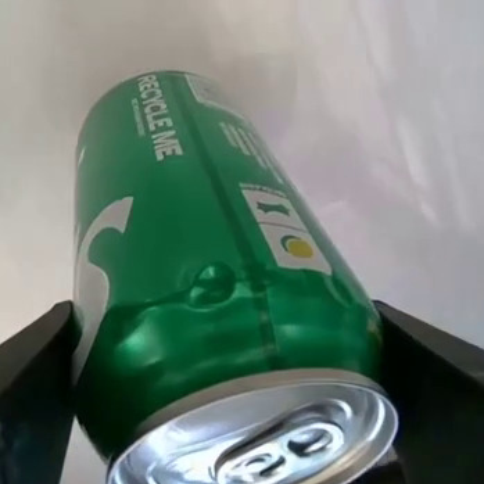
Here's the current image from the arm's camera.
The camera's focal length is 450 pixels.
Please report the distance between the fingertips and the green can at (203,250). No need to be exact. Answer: 4 cm
